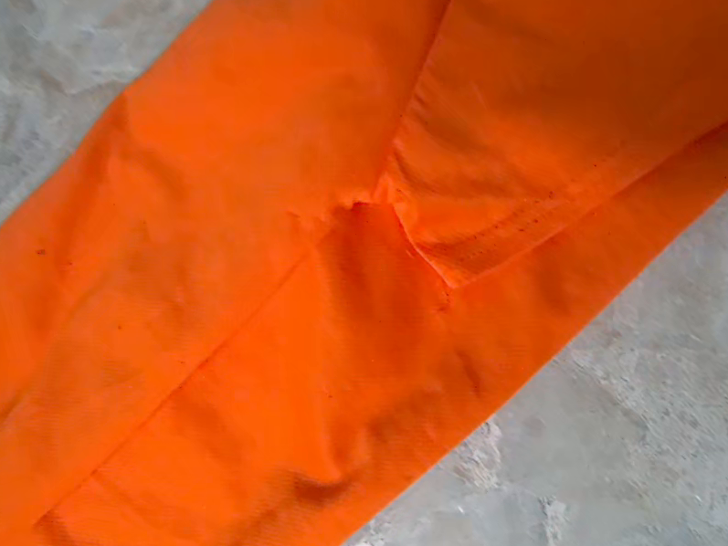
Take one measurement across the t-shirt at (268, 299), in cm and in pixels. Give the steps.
Real size: about 20.3 cm
Opposite edges: (92, 129), (437, 461)
Size in pixels = sqrt((437 - 92)^2 + (461 - 129)^2) = 479 px
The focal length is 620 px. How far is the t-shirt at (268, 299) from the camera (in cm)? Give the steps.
Depth = focal length * real size / size in pixels = 620 * 20.3 / 479 = 26.3 cm
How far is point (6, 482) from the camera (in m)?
0.27
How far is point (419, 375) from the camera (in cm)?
25.1
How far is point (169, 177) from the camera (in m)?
0.27
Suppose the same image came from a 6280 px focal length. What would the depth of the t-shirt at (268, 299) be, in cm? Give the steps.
Depth = focal length * real size / size in pixels = 6280 * 20.3 / 479 = 266.1 cm
